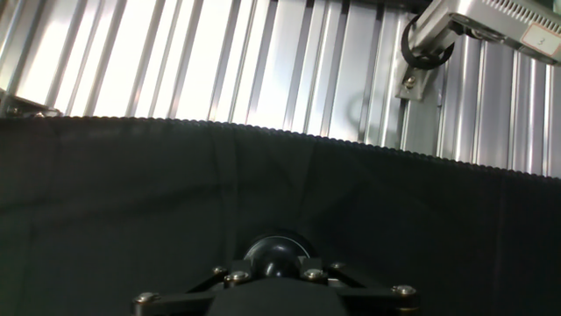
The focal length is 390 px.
depth to the spot at 210,146 - 0.39 m.
depth reading for the spot at 238,159 - 0.39 m.
depth to the spot at 192,53 - 0.41 m.
camera depth of the spot at 174,235 - 0.37 m.
lens-to-spot at 535,180 distance - 0.41 m.
